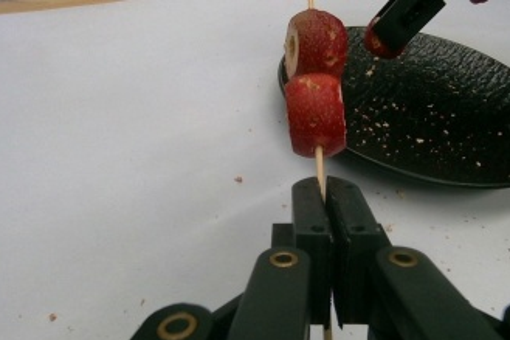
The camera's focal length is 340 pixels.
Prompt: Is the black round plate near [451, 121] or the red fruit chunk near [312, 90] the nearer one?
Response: The red fruit chunk

